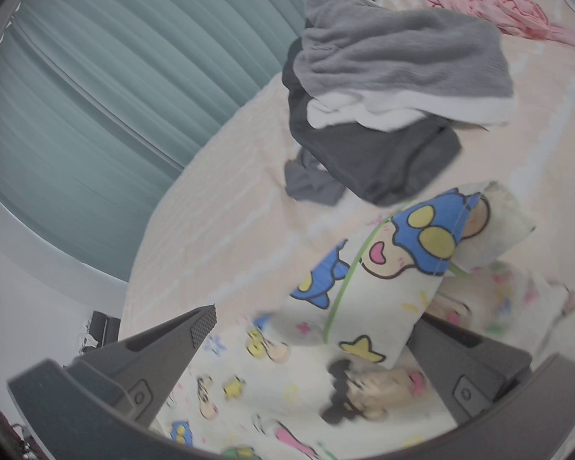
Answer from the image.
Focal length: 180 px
How far is point x=240, y=112 located from point x=269, y=159 (m)? -> 0.63 m.
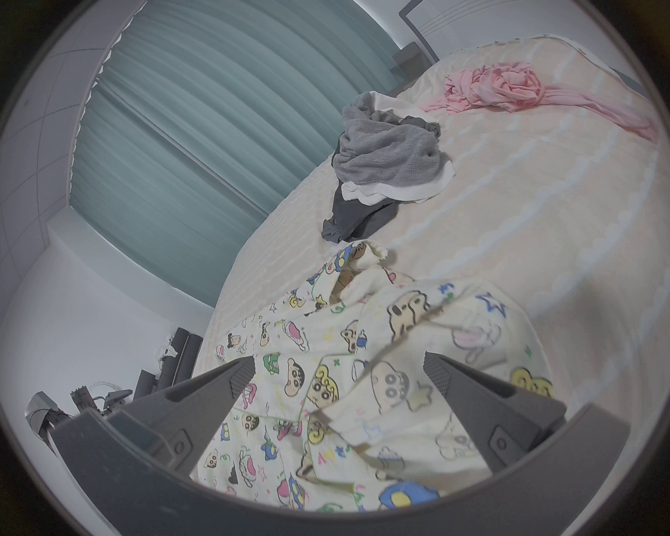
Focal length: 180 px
How far is point x=199, y=330 located from point x=179, y=340 (m)? -> 0.29 m.
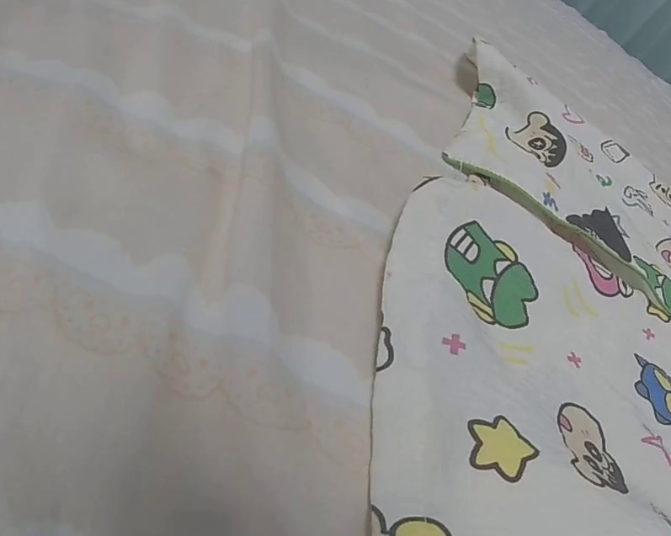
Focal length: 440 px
How far is point x=627, y=303 located from point x=480, y=521 (m)? -> 0.17 m.
